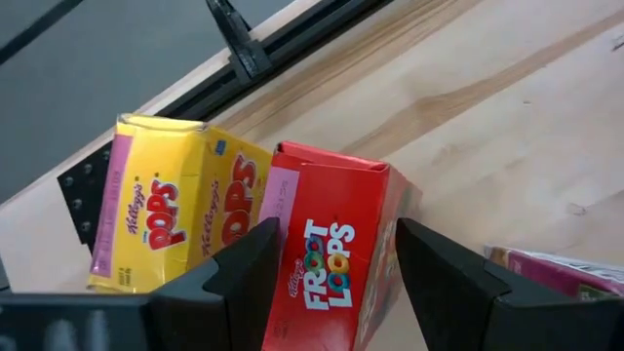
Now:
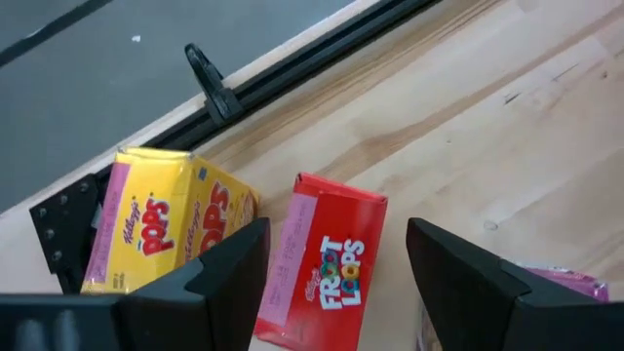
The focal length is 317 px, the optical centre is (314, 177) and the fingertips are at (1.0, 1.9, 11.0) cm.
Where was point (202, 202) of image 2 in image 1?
[221, 181]
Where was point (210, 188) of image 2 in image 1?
[230, 163]
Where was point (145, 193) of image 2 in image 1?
[150, 173]
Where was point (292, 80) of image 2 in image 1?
[331, 29]
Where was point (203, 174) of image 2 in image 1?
[221, 147]
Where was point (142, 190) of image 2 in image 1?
[147, 169]
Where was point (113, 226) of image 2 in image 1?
[116, 212]
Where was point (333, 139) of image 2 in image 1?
[380, 100]
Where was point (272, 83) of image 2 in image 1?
[306, 33]
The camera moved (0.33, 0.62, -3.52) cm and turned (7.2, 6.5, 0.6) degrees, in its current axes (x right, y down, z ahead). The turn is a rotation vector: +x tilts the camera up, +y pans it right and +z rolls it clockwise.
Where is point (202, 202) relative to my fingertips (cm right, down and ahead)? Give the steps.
Same point in image 1: (221, 181)
Lens distortion: small
Without the rotation = (221, 181) rotated by (-7.2, -6.5, -0.6) degrees = (179, 223)
Disparity in x = 179 - 202 = -23 px
Pixels from centre = 179 - 314 = -135 px
Depth = (focal length · move right - pixels from centre · move ahead) / disparity = (317 · 0.33 - (-135) · (-3.52)) / (-23) = (104.61 - 475.2) / (-23) = -370.59 / (-23) = 16.1 cm
Right of the camera = (x - centre x) · depth / focal length = (202 - 314) · 16.1 / 317 = -5.7 cm
Down from the camera = (y - centre y) · depth / focal length = (202 - 177) · 16.1 / 317 = 1.3 cm
From the fingertips = (right, down, depth) - fingertips = (-5.7, 1.3, 16.1) - (1.0, 1.9, 11.0) = (-6.7, -0.6, 5.1) cm
Between the fingers? no
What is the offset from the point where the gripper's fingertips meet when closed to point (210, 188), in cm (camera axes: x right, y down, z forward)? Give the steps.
Same point in image 1: (230, 163)
Lens distortion: small
Without the rotation = (230, 163) rotated by (-7.2, -6.5, -0.6) degrees = (190, 204)
Disparity in x = 190 - 210 = -20 px
Pixels from centre = 190 - 314 = -124 px
Depth = (focal length · move right - pixels from centre · move ahead) / disparity = (317 · 0.33 - (-124) · (-3.52)) / (-20) = (104.61 - 436.48) / (-20) = -331.87 / (-20) = 16.6 cm
Right of the camera = (x - centre x) · depth / focal length = (210 - 314) · 16.6 / 317 = -5.4 cm
Down from the camera = (y - centre y) · depth / focal length = (188 - 177) · 16.6 / 317 = 0.6 cm
From the fingertips = (right, down, depth) - fingertips = (-5.4, 0.6, 16.6) - (1.0, 1.9, 11.0) = (-6.4, -1.3, 5.6) cm
Between the fingers? no
